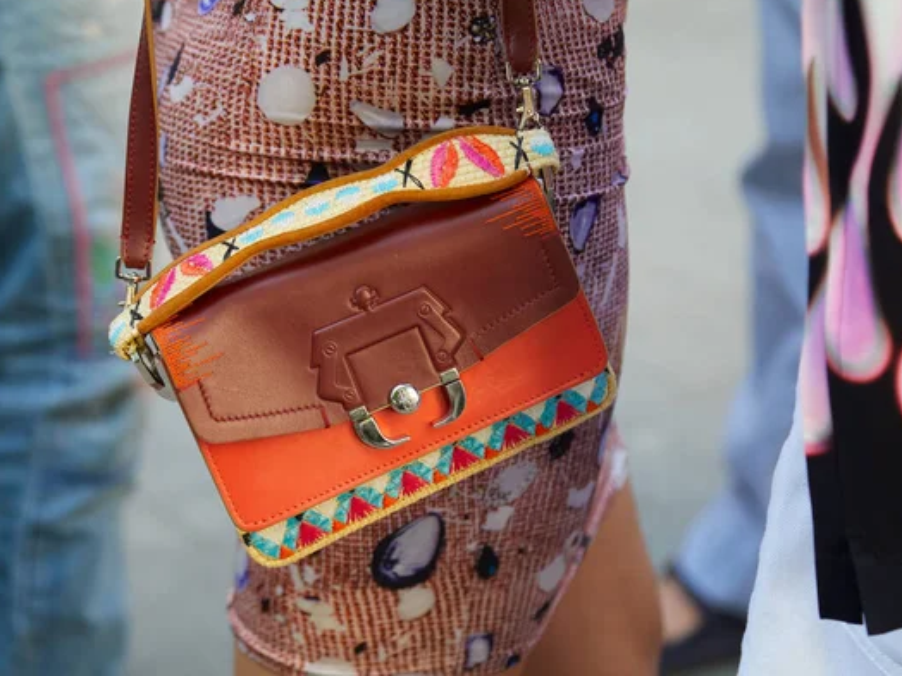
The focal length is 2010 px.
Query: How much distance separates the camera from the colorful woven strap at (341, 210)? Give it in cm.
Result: 101.9 cm
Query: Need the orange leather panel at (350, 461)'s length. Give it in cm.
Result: 21.4 cm
